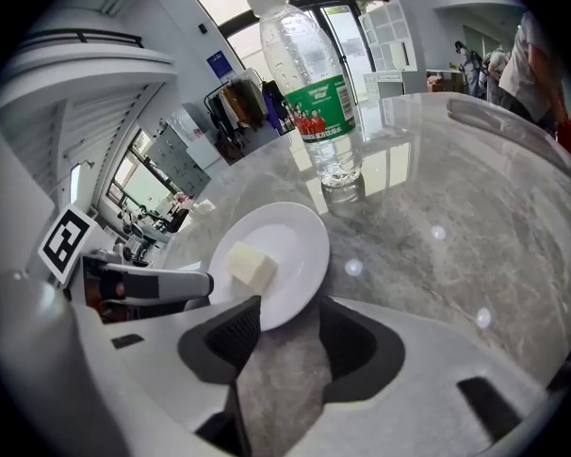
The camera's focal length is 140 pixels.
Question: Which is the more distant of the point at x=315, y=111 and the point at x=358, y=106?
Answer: the point at x=358, y=106

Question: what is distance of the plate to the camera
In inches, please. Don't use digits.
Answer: six inches

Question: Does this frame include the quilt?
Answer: no

